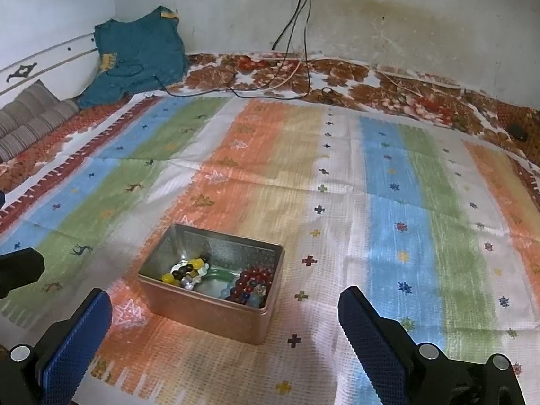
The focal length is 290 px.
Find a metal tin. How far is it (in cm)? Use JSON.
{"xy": [216, 315], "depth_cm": 27.6}
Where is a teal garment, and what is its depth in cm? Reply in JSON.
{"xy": [142, 55], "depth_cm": 99.8}
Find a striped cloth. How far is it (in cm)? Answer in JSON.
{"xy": [455, 239], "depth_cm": 37.6}
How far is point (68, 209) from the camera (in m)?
0.478
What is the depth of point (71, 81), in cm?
99.4
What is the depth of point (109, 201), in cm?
48.8
